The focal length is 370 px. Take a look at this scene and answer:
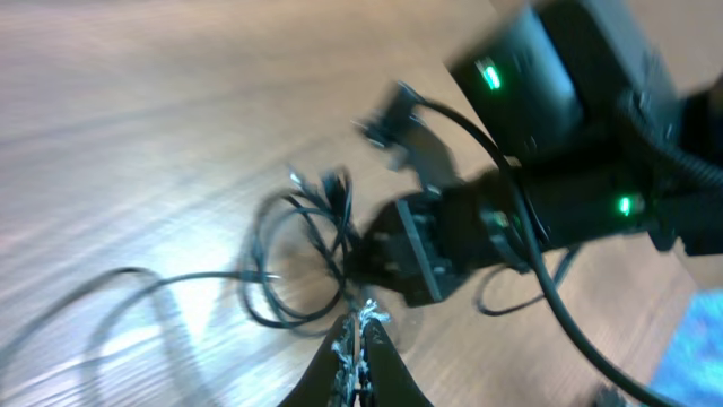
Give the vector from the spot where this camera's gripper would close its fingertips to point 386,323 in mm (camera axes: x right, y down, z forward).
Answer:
(29, 103, 324)

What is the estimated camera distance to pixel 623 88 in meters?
0.145

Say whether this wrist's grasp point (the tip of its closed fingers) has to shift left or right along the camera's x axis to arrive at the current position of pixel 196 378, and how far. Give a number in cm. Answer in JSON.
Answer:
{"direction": "left", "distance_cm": 14.6}

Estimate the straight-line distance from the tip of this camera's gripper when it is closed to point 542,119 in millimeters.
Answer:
127

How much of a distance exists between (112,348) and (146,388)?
0.044 meters

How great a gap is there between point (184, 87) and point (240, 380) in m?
0.328

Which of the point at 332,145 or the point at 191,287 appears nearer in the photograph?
the point at 191,287

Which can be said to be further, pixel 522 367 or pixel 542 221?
pixel 522 367

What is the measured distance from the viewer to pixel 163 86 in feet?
1.371

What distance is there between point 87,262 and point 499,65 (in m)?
0.361

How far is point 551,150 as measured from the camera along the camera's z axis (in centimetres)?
16.8

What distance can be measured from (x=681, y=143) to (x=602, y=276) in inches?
22.14

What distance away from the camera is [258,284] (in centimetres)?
37.5

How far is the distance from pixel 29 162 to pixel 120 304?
0.516 ft

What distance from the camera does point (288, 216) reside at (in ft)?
1.376

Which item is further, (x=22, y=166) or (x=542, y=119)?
(x=22, y=166)

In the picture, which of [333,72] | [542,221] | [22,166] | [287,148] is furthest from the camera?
[333,72]

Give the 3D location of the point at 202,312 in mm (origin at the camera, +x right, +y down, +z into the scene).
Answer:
(-151, 102, 344)

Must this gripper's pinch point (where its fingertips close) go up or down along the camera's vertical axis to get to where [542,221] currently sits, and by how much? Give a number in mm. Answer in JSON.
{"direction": "up", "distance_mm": 25}

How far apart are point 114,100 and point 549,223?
1.412 feet

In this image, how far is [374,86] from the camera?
22.36 inches

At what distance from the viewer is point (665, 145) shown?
0.144 metres

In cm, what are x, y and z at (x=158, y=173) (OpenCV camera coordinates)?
(-21.1, -3.2, 37.7)

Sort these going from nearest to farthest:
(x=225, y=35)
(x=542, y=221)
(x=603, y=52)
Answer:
(x=603, y=52), (x=542, y=221), (x=225, y=35)

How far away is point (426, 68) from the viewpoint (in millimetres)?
642

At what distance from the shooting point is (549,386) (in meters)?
0.481

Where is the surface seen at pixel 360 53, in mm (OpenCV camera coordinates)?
(-3, -241, 584)
